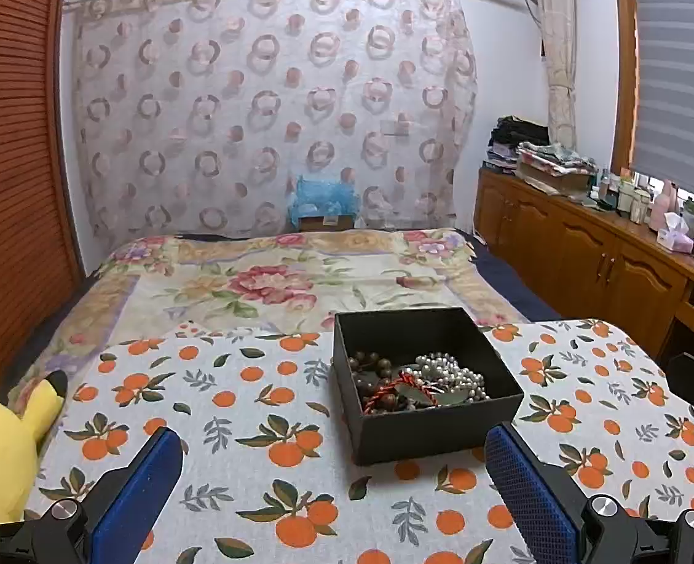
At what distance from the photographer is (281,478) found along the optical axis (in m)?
0.244

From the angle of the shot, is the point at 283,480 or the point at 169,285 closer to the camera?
the point at 283,480

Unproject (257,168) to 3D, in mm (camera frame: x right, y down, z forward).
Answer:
(-491, -641, 2014)

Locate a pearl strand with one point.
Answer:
[449,374]

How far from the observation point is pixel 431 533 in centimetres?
20.7

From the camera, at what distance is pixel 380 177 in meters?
2.152

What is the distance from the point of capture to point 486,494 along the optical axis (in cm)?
23.4

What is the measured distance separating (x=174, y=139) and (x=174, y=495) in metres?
2.039

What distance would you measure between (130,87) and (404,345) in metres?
2.112

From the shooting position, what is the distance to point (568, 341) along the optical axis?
41.5 centimetres

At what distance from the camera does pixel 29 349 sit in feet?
2.185

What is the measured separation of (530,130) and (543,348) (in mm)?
2000

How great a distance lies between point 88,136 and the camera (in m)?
1.675

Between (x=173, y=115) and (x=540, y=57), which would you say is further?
(x=540, y=57)

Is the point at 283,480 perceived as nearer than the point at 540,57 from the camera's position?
Yes

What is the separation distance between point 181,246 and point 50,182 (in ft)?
1.872

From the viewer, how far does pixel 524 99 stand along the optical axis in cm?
203.5

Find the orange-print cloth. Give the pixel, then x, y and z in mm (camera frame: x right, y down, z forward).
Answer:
(310, 525), at (-23, 159, 211)

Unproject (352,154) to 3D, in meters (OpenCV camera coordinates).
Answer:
(0.035, -0.737, 2.090)
